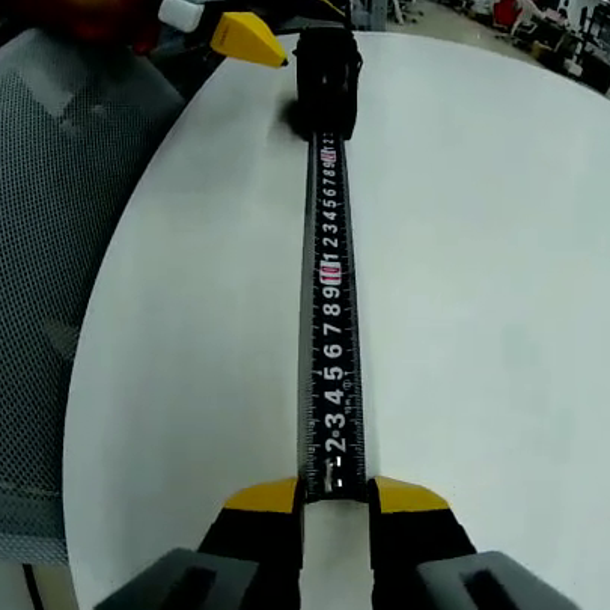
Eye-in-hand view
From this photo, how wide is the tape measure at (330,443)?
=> 2.4 centimetres
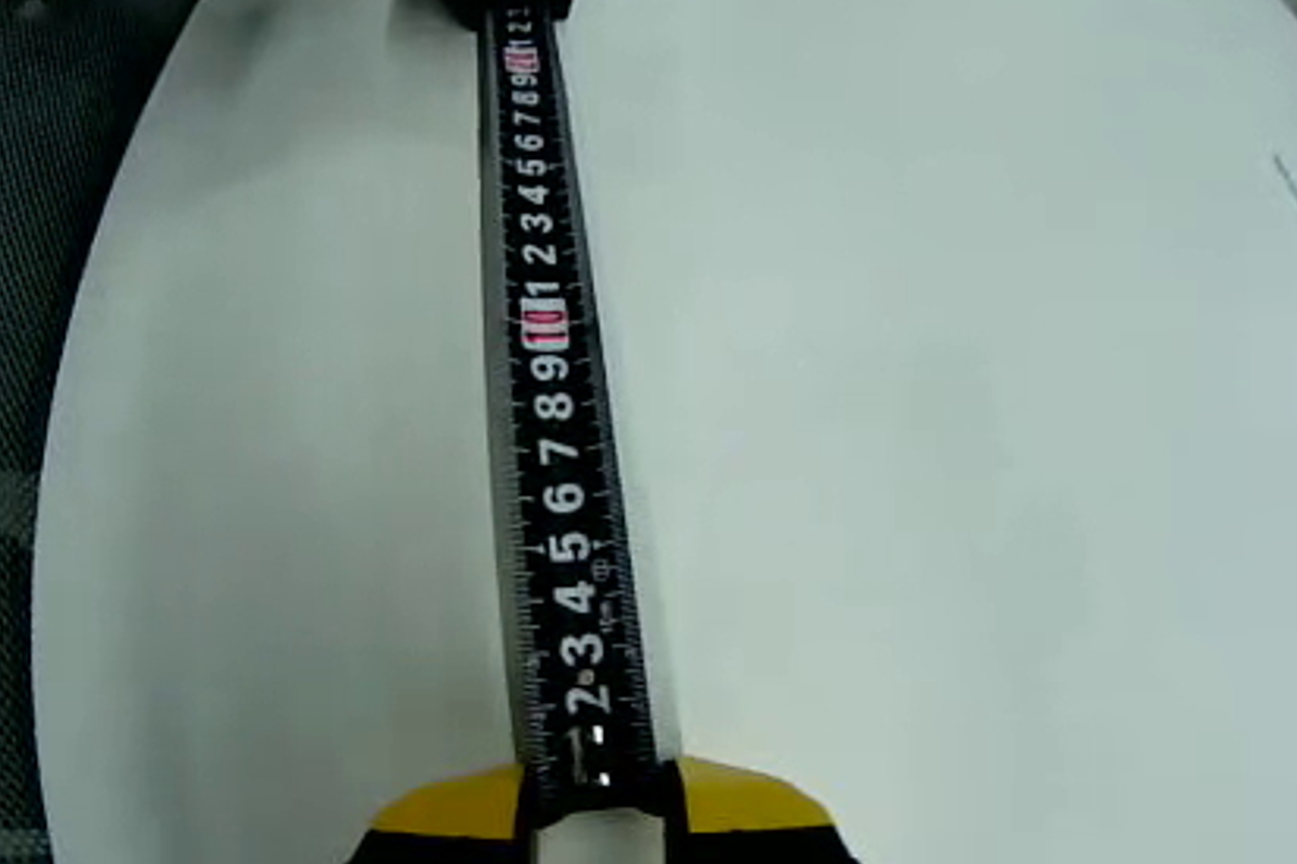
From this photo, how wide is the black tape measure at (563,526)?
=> 2.6 centimetres
